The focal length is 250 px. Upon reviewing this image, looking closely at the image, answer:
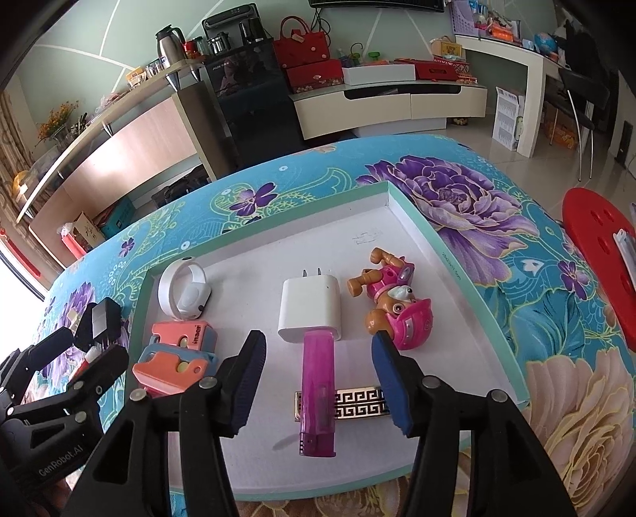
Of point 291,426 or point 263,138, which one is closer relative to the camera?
point 291,426

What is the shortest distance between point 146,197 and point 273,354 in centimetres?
183.3

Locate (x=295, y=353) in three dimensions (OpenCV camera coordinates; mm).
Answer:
(-15, 59, 172)

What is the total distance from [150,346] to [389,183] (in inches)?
10.32

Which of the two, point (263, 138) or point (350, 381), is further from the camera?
point (263, 138)

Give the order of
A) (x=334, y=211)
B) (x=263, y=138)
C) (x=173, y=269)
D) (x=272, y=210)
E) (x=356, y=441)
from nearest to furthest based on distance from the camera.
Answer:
1. (x=356, y=441)
2. (x=173, y=269)
3. (x=334, y=211)
4. (x=272, y=210)
5. (x=263, y=138)

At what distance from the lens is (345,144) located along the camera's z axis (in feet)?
1.111

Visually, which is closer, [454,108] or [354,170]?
[354,170]

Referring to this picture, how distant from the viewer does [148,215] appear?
1.200 ft

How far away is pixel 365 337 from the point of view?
0.168m

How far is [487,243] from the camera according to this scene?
0.188m

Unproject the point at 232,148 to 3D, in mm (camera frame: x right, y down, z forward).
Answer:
(-518, -766, 1298)

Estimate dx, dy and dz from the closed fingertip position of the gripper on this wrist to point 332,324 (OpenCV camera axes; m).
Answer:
(0.009, -0.004, 0.024)

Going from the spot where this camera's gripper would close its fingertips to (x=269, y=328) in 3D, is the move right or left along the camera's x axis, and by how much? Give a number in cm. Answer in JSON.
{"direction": "left", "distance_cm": 3.9}

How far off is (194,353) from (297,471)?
10.9 centimetres

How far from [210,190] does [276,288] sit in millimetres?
238

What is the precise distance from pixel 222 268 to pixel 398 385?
0.702 ft

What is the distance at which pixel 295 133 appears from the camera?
107.9cm

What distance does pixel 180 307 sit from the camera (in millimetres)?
214

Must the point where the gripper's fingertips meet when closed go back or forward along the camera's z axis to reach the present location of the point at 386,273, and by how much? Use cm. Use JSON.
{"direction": "forward", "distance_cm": 3.9}

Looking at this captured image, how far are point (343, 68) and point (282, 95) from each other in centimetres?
40.3

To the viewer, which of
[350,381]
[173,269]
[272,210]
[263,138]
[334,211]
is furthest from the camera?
[263,138]

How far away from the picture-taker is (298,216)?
23.7 cm

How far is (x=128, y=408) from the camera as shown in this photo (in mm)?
54

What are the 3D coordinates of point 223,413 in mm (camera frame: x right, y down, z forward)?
(-30, 45, 65)

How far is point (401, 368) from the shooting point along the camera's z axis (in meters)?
0.084

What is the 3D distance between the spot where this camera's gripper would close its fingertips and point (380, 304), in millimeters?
49
